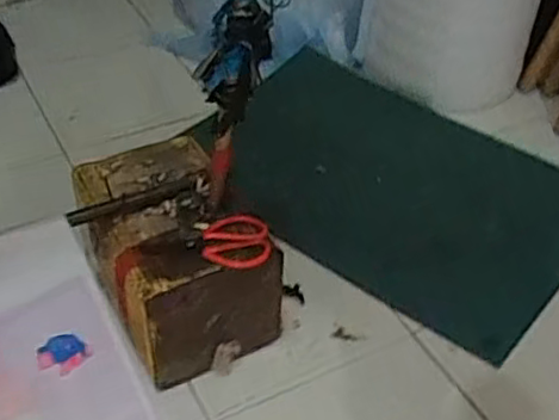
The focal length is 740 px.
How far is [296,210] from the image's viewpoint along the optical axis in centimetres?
171.2

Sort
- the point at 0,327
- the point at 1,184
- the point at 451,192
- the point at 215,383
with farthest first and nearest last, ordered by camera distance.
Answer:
1. the point at 451,192
2. the point at 1,184
3. the point at 215,383
4. the point at 0,327

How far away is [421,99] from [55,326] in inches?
44.96

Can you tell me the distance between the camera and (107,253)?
117.2 centimetres

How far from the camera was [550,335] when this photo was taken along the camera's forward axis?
1.340m

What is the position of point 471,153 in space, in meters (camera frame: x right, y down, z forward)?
(0.472, -0.139, 1.838)

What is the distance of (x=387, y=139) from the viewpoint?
1.849 meters

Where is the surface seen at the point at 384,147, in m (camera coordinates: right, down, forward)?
(0.260, -0.155, 1.846)

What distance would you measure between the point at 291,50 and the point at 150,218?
963 millimetres

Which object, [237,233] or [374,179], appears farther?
[374,179]

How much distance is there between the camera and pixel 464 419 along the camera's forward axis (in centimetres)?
121.1

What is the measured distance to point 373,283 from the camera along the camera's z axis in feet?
5.418

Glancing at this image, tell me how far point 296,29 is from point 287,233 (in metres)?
0.613

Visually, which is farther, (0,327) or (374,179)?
(374,179)

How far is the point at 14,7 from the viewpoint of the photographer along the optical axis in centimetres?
228.0

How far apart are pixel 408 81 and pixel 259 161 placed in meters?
0.444

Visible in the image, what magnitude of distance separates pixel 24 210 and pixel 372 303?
32.00 inches

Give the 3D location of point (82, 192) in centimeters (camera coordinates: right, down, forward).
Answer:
(-33.4, -2.9, 124.9)

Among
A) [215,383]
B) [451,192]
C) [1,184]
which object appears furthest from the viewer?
[451,192]

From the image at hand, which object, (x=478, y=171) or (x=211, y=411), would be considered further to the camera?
(x=478, y=171)

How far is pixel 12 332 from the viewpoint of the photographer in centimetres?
110.5

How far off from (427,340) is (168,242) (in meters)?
0.499

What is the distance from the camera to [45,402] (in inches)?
43.32
